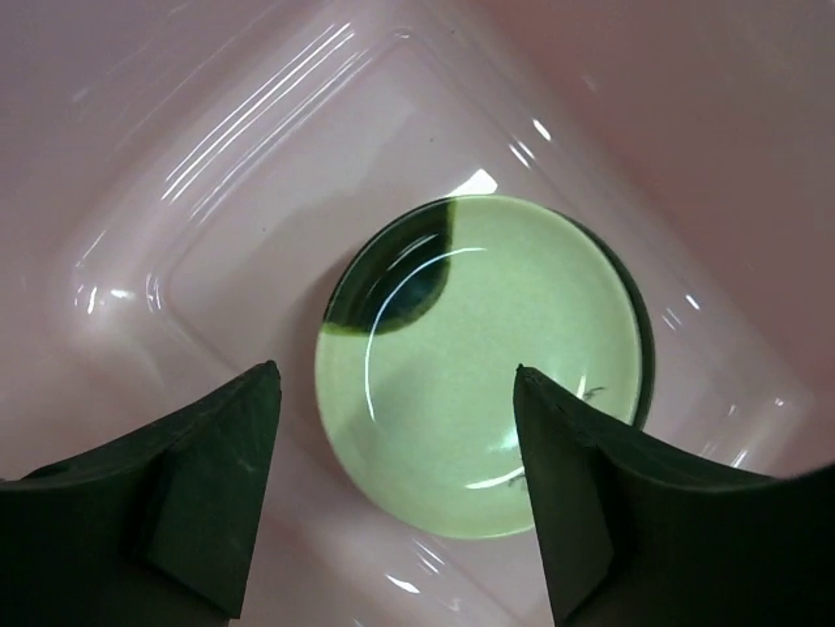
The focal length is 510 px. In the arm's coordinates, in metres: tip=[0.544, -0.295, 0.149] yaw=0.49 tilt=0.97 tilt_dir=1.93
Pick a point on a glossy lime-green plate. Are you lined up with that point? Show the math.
Glossy lime-green plate: pixel (476, 286)
Where the gripper would land if lowered vertically: (374, 371)
Gap right in the image ~ 0.046 m
Gap up in the image ~ 0.038 m
Image right, in the arm's axes = (cos(yaw), sin(yaw)) = (cos(0.49), sin(0.49)) = (0.882, 0.471)
Image up, in the arm's axes = (-sin(yaw), cos(yaw)) = (-0.471, 0.882)
Move = gap right * image right + gap up * image up = 0.046 * (0.882, 0.471) + 0.038 * (-0.471, 0.882) = (0.023, 0.055) m
Target = tip + move = (0.544, -0.295) + (0.023, 0.055) = (0.567, -0.240) m
Length of the move = sqrt(0.023**2 + 0.055**2) = 0.060 m
Lined up (within 0.02 m)? 0.060 >= 0.02, so no
